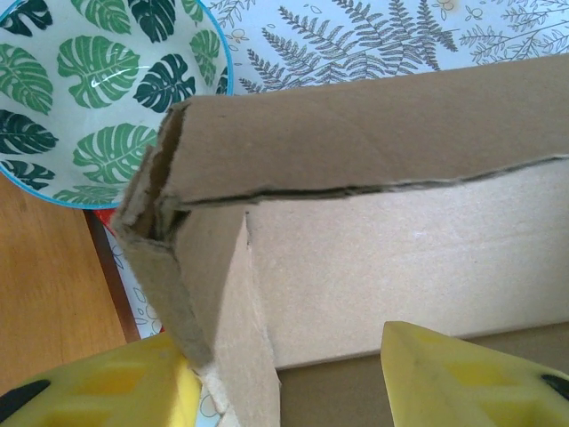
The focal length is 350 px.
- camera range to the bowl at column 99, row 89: 205 millimetres.
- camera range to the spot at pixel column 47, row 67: 186 millimetres.
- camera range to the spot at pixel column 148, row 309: 193 millimetres.
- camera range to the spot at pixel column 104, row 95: 206 millimetres.
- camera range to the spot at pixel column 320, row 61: 224 millimetres.
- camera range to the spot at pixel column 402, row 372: 77 millimetres.
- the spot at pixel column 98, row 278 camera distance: 183 millimetres.
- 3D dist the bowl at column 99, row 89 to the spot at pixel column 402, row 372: 218 millimetres.
